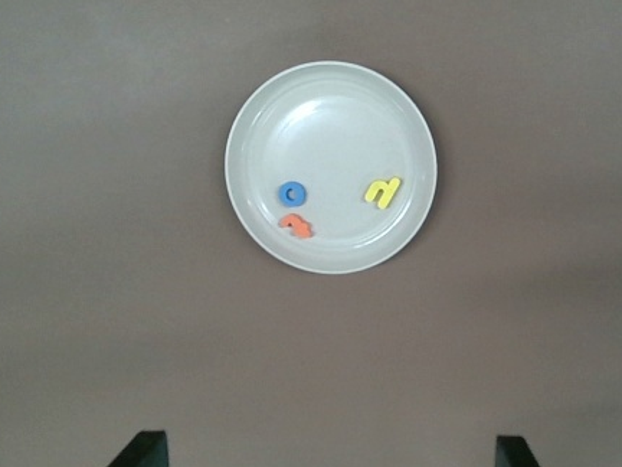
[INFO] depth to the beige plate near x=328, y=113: 52.8cm
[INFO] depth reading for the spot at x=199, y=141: 56.0cm
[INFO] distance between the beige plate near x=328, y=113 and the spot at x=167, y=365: 32.5cm
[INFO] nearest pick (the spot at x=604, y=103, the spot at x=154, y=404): the spot at x=604, y=103
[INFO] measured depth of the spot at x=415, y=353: 57.6cm
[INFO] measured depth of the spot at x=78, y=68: 56.1cm
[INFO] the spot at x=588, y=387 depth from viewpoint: 55.2cm
